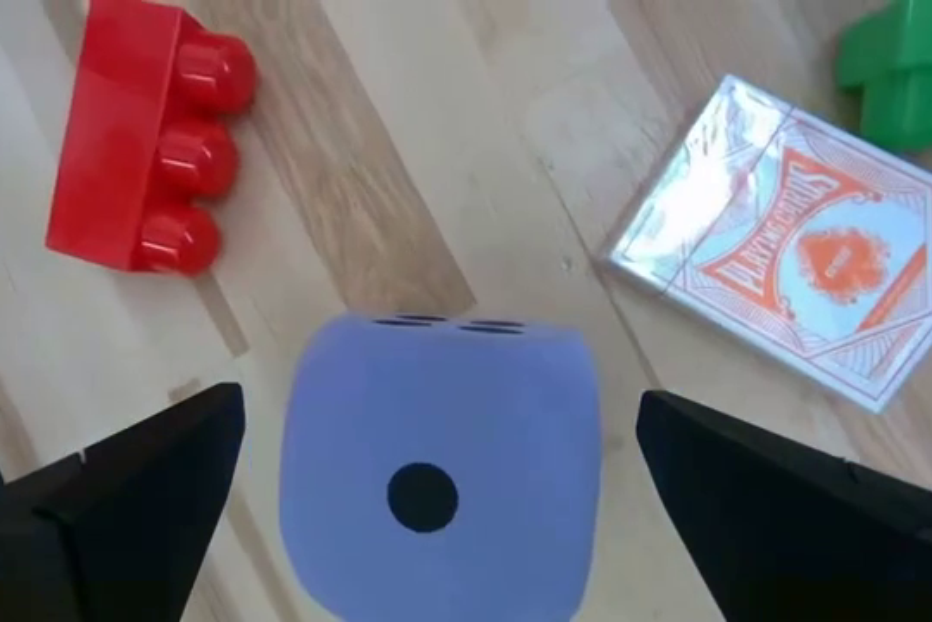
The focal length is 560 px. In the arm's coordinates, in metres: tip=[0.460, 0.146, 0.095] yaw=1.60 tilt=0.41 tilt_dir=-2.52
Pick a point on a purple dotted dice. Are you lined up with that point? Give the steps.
Purple dotted dice: pixel (434, 460)
Spot straight below the gripper: (460, 390)
Gap right in the image ≈ -0.005 m
Gap up in the image ≈ -0.016 m
Image right, in the arm's axes = (cos(yaw), sin(yaw)) = (cos(1.60), sin(1.60)) = (-0.029, 1.000)
Image up, in the arm's axes = (-sin(yaw), cos(yaw)) = (-1.000, -0.029)
Move = gap right × image right + gap up × image up = -0.005 × (-0.029, 1.000) + (-0.016) × (-1.000, -0.029) = (0.016, -0.005) m
New position = tip + move = (0.460, 0.146) + (0.016, -0.005) = (0.476, 0.141) m
Length of the move = √(0.016² + (-0.005)²) = 0.017 m
Lined up (within 0.02 m)? 0.017 < 0.02, so yes
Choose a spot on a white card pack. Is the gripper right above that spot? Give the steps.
White card pack: pixel (780, 242)
Spot straight below the gripper: (460, 390)
Gap right in the image ≈ 0.089 m
Gap up in the image ≈ 0.038 m
Image right, in the arm's axes = (cos(yaw), sin(yaw)) = (cos(1.60), sin(1.60)) = (-0.029, 1.000)
Image up, in the arm's axes = (-sin(yaw), cos(yaw)) = (-1.000, -0.029)
Move = gap right × image right + gap up × image up = 0.089 × (-0.029, 1.000) + 0.038 × (-1.000, -0.029) = (-0.041, 0.088) m
New position = tip + move = (0.460, 0.146) + (-0.041, 0.088) = (0.419, 0.234) m
Length of the move = √((-0.041)² + 0.088²) = 0.097 m
Lined up (within 0.02 m)? 0.097 ≥ 0.02, so no
